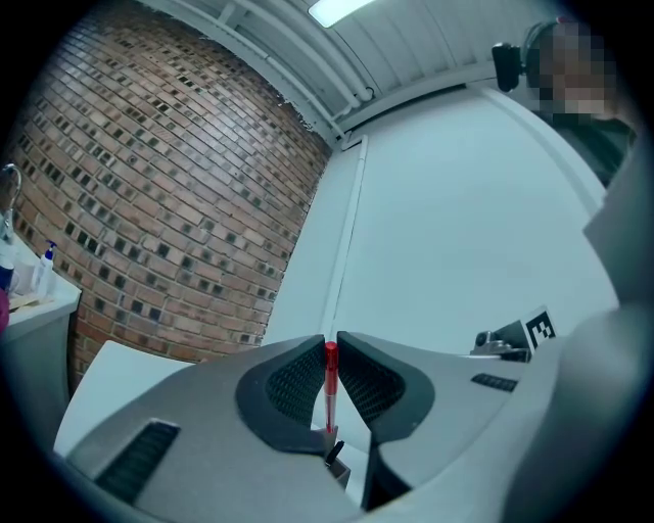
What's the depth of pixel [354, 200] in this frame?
74.5 cm

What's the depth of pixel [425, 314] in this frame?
36.6 cm

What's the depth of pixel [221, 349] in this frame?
56.7 cm

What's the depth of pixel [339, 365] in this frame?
9.8 cm

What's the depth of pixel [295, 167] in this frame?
97.4 cm

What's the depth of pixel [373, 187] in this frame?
73.0 cm

